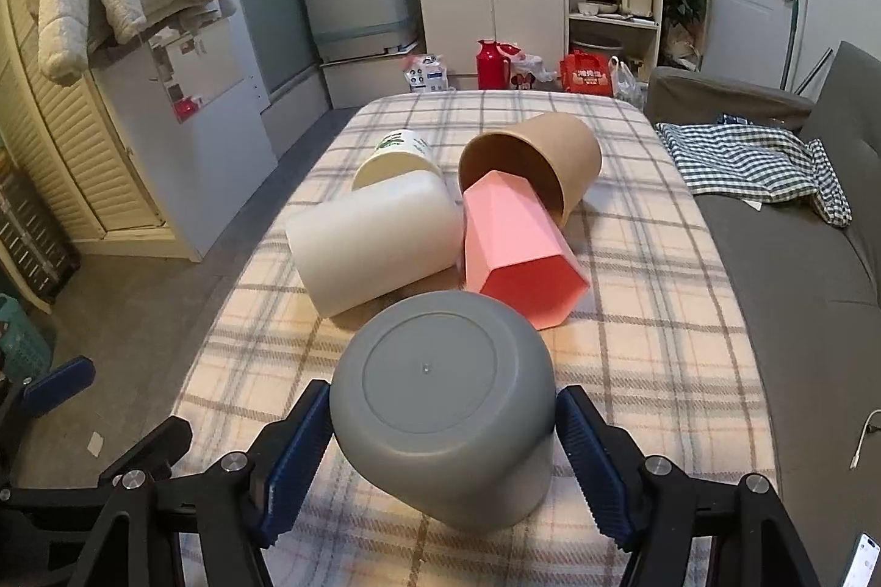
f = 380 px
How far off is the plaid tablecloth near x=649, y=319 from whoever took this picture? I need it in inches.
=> Approx. 8.7 in
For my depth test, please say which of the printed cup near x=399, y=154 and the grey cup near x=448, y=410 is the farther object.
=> The printed cup
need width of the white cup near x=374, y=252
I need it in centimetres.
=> Approx. 6.7 cm
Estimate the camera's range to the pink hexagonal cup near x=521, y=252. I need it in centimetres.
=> Approx. 18.7 cm
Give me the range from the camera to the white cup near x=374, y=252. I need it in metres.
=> Approx. 0.215 m
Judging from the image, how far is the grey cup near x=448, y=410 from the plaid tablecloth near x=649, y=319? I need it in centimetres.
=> Approx. 18.5 cm
